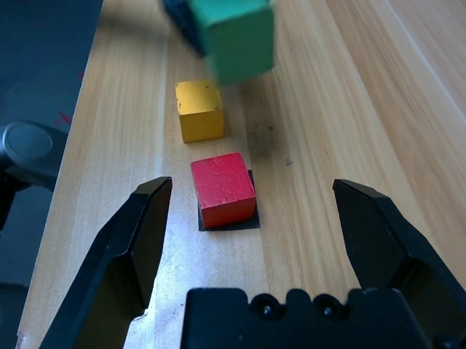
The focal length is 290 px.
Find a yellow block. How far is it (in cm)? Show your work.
Location: (199, 99)
Edge pixels: (196, 81), (204, 139)
Size in the image = sqrt((204 - 196)^2 + (139 - 81)^2) = 59 px
Actual size: about 5.3 cm
Depth = focal length * actual size / size in the image = 290 * 5.3 / 59 = 26.1 cm
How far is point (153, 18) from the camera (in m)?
0.369
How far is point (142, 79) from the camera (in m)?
0.310
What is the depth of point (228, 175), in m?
0.203
